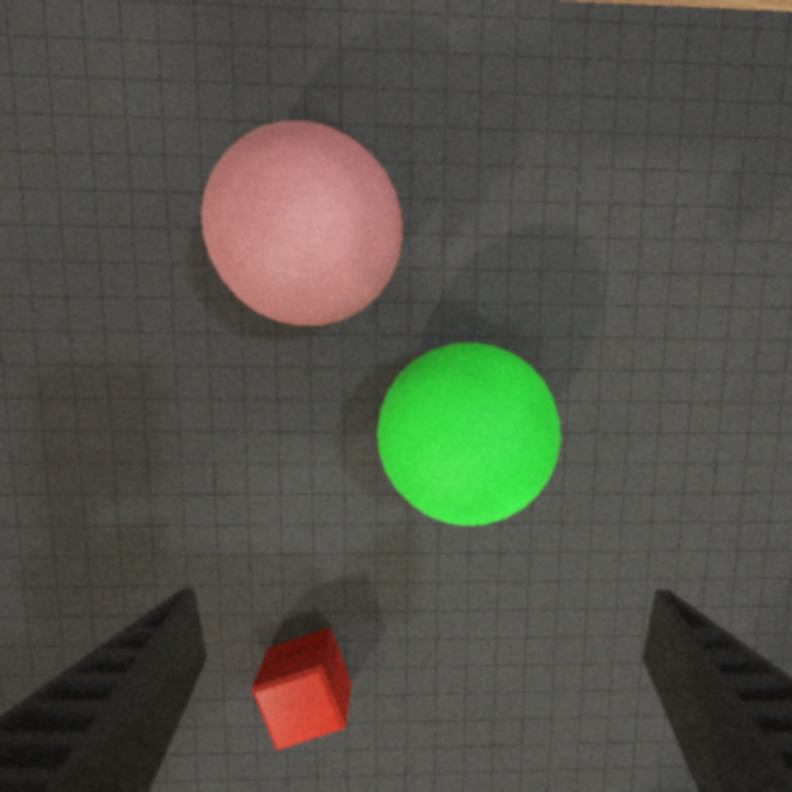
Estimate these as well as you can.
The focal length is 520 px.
Q1. Robot, how far up or down in your own frame do you need to shift to line up with the ball near 469,433 in millimeters? Tell me briefly.
A1. Approximately 21 mm up.

Q2. how much do we shift the wrist sideways to center the fingers on the ball near 469,433
Report lengths in millimeters. Tell me briefly.
A2. 12 mm right, approximately.

Q3. By how much, and which way, is the block off to the side of the gripper in millimeters? Tell me briefly.
A3. For the block: 42 mm left.

Q4. Gripper-to-ball near 302,223 alignment offset, please. Report lengths in millimeters. Answer in a sentence.
A4. Slide 30 mm left and 73 mm up.

Q5. how much do we translate the arm in the plane at right angles to the fingers to target point 434,256
Report lengths in millimeters. Tell me briefly.
A5. Roughly 3 mm right and 59 mm up.

